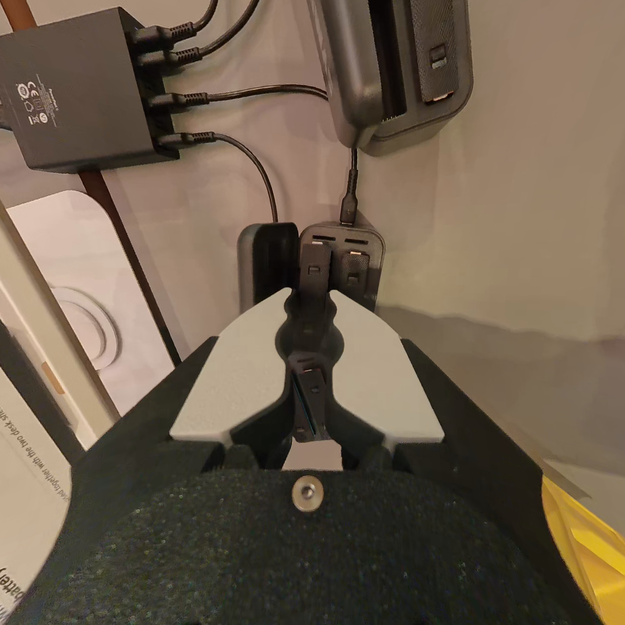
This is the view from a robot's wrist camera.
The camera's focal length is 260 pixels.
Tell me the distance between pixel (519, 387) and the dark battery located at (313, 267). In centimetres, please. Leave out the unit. 19.5
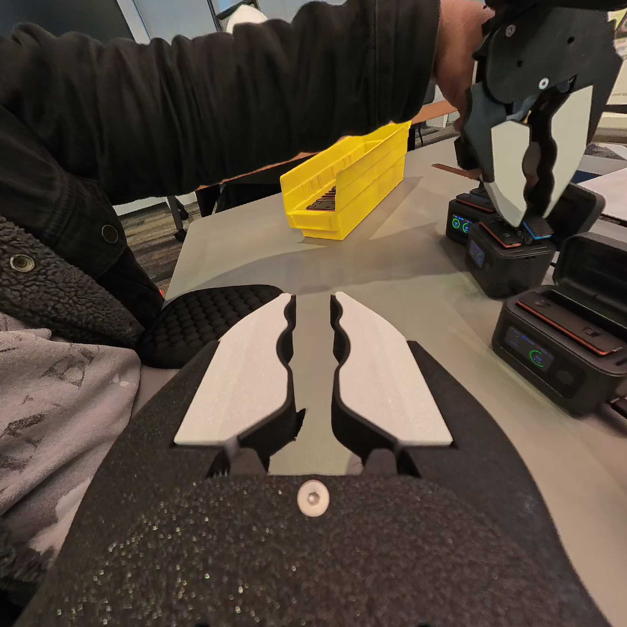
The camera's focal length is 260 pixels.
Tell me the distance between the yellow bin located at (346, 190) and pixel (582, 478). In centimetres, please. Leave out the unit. 37.7
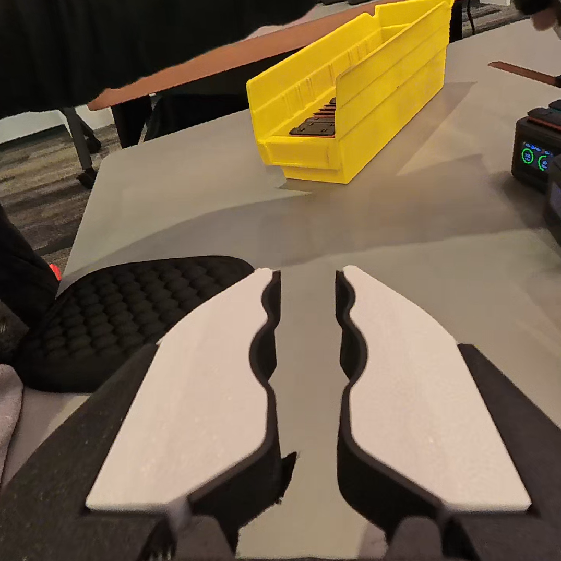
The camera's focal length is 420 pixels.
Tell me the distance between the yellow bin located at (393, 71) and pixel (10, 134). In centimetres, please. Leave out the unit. 417.1
